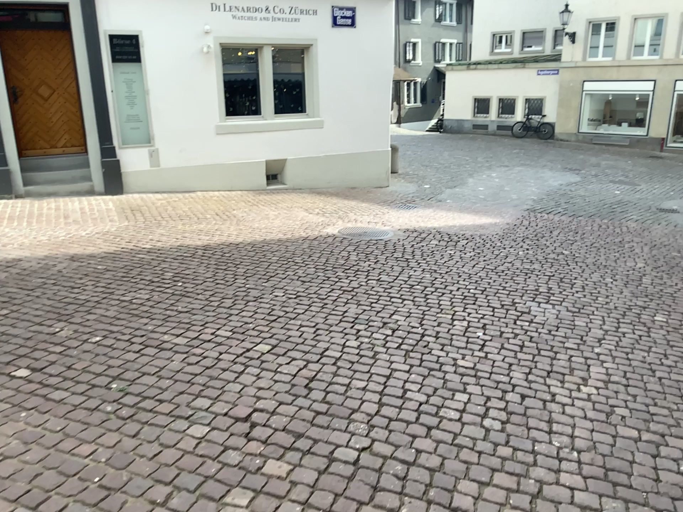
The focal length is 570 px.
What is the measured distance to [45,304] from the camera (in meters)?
4.25

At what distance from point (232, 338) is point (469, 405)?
160cm

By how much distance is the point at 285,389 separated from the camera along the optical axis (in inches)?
121

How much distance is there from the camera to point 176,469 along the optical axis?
2.34 meters

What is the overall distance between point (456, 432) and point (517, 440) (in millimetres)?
289

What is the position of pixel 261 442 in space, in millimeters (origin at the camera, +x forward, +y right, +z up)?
(2572, -338, -847)

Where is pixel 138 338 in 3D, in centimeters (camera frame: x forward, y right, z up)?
(366, -127, -53)

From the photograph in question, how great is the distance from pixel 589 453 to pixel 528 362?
0.98 metres

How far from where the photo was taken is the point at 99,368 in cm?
320

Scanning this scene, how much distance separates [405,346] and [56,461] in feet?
7.04

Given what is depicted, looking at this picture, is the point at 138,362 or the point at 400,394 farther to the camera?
the point at 138,362

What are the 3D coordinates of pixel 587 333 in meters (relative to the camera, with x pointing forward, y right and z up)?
(4.15, 1.84, -0.57)

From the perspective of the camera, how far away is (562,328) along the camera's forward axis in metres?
4.23

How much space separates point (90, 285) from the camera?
475 cm

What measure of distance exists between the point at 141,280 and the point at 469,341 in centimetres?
285

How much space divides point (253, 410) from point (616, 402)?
1.98 metres

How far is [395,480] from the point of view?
236 centimetres

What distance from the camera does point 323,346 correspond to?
3.67m

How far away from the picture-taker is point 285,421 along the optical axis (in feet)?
9.06
